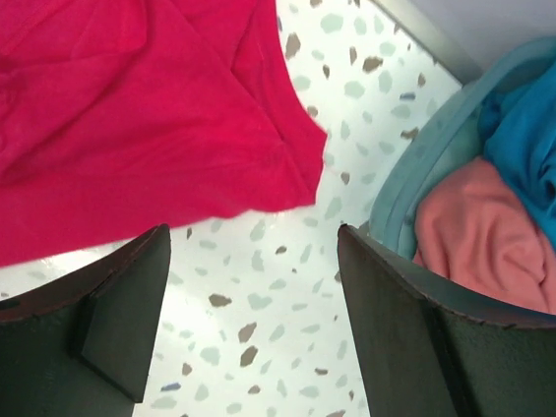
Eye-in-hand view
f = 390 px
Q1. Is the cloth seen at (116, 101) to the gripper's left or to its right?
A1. Left.

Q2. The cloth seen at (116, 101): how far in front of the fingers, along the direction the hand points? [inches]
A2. Close to 5.4 inches.

